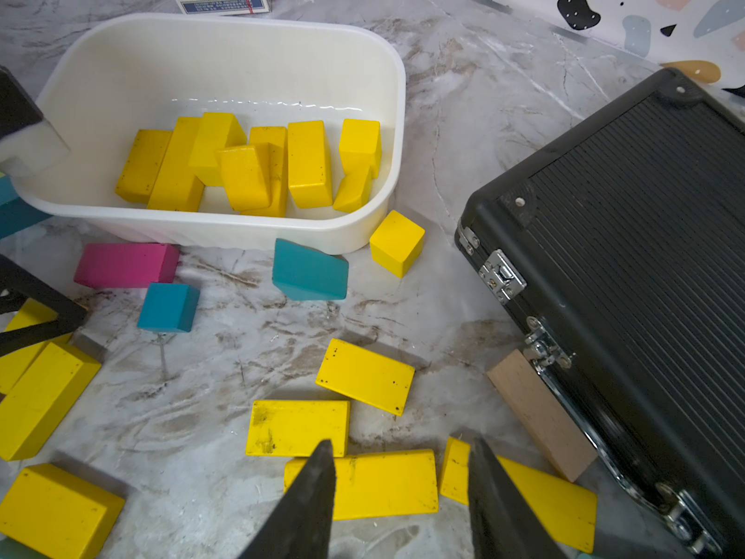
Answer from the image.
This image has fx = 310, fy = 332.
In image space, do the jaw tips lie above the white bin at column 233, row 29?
Nope
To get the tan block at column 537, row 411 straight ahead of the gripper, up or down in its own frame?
Down
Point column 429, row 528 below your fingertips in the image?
Yep
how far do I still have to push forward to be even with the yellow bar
5.3 centimeters
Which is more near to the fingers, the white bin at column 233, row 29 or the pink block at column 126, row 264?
The pink block
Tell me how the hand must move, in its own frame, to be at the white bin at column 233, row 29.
Left: 13.3 centimeters / up: 14.0 centimeters / forward: 23.2 centimeters
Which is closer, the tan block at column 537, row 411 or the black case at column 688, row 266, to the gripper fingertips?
The tan block
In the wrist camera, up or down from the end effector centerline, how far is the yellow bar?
Down: 9.8 centimeters
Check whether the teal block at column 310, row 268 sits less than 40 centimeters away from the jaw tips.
Yep
